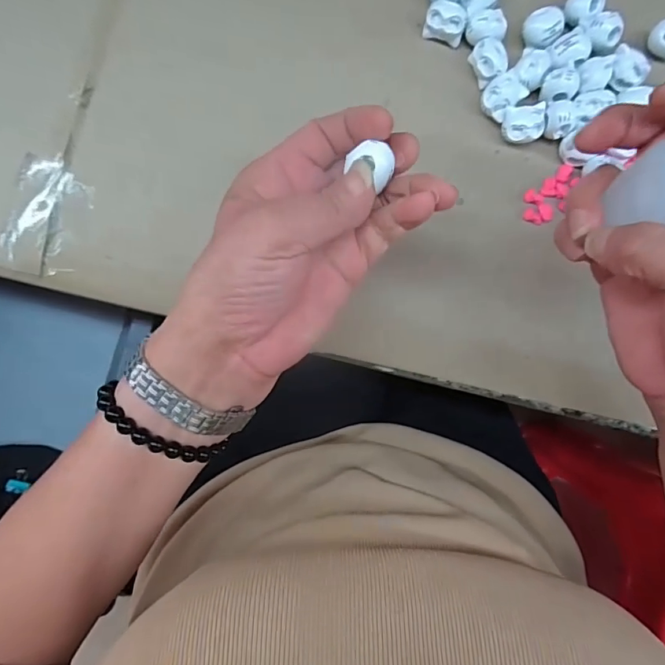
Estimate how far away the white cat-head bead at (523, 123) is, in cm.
29.5
